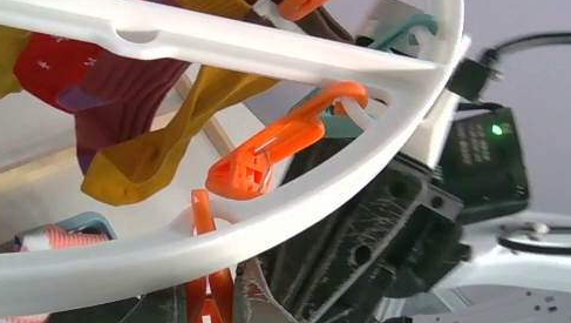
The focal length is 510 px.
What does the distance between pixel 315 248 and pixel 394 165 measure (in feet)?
0.165

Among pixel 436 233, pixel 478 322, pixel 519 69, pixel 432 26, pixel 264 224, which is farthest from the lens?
pixel 519 69

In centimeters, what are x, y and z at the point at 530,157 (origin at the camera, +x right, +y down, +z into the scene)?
(35.4, -0.3, 78.8)

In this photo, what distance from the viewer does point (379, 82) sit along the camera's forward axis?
0.173m

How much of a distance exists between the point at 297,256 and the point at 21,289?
152 mm

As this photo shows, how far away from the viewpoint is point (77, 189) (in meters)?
0.604

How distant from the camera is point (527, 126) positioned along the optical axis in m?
0.766

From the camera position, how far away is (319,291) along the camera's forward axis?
231 mm

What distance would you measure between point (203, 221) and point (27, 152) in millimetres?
560

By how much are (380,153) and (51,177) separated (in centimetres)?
54.2

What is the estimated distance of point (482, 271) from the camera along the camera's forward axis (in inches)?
14.27

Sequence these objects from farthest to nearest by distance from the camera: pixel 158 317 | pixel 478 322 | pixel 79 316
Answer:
pixel 478 322, pixel 79 316, pixel 158 317

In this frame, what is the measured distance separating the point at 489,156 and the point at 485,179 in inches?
0.55

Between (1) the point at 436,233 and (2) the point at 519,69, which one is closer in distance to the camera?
(1) the point at 436,233

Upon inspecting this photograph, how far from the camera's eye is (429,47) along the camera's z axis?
0.198 metres

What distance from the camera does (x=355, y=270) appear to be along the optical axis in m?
0.232

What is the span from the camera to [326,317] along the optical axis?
0.241 meters

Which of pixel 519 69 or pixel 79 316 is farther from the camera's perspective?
pixel 519 69

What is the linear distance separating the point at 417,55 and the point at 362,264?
9.3 centimetres

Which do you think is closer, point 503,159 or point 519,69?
point 503,159

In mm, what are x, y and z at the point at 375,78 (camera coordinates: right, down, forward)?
(28, -27, 172)

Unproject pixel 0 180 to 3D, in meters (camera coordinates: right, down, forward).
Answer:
(-0.329, 0.020, 0.544)

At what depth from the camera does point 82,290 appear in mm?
97
